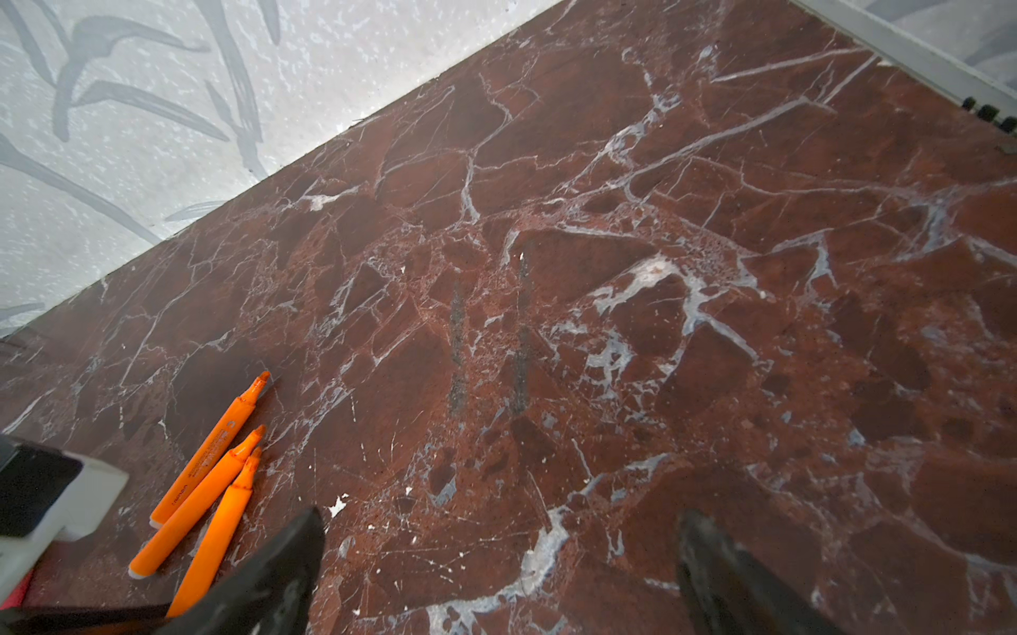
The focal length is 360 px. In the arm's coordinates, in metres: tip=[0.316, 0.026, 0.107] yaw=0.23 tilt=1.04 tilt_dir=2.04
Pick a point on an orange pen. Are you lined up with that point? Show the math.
Orange pen: pixel (217, 442)
Spot straight below the gripper: (568, 530)
Error right in the image ≈ -0.259 m
Error up in the image ≈ 0.061 m
Image right, in the arm's axes = (cos(yaw), sin(yaw)) = (cos(0.23), sin(0.23)) = (0.974, 0.228)
Image up, in the arm's axes = (-sin(yaw), cos(yaw)) = (-0.228, 0.974)
Move = error right * image right + error up * image up = -0.259 * (0.974, 0.228) + 0.061 * (-0.228, 0.974) = (-0.266, 0.000) m
Target = tip + move = (0.316, 0.026) + (-0.266, 0.000) = (0.050, 0.026) m
Length of the move = sqrt((-0.266)^2 + 0.000^2) = 0.266 m
Lined up (within 0.02 m)? 0.266 >= 0.02, so no
